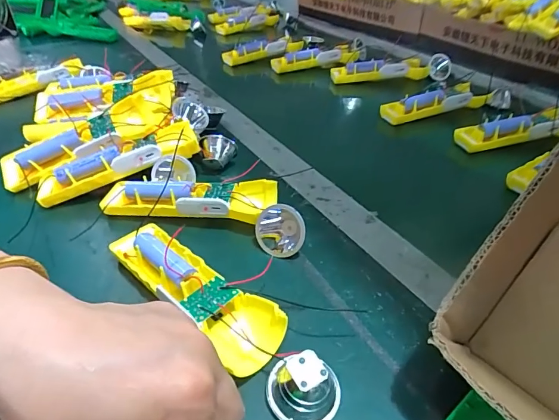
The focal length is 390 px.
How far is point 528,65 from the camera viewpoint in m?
0.70

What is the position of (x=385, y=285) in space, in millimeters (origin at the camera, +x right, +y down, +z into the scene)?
(85, 61, 313)

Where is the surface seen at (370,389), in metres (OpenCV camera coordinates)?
(0.057, 0.112, 0.244)

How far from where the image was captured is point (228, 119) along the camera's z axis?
0.52 meters

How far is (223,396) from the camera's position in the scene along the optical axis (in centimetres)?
18.9

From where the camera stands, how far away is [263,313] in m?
0.27

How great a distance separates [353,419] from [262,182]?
22.1 centimetres

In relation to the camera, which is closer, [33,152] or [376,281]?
[376,281]

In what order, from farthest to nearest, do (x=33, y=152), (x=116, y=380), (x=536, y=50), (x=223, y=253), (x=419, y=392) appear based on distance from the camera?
(x=536, y=50)
(x=33, y=152)
(x=223, y=253)
(x=419, y=392)
(x=116, y=380)

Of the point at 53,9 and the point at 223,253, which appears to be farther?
the point at 53,9

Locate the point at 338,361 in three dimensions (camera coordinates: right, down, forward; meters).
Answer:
(0.039, 0.101, 0.261)

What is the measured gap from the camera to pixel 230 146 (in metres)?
0.44

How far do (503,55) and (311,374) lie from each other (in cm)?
73.7

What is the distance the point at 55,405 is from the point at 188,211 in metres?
0.23

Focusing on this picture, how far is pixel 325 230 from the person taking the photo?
1.204 ft

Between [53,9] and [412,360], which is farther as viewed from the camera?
[53,9]

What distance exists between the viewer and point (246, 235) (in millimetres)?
359

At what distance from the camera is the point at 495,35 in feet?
2.40

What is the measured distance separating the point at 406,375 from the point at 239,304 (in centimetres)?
12.0

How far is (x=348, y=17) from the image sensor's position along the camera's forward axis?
988mm

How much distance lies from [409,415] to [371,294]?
0.303ft

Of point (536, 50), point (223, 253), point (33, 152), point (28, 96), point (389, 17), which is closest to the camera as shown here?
point (223, 253)

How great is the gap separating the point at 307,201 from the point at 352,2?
2.429 feet
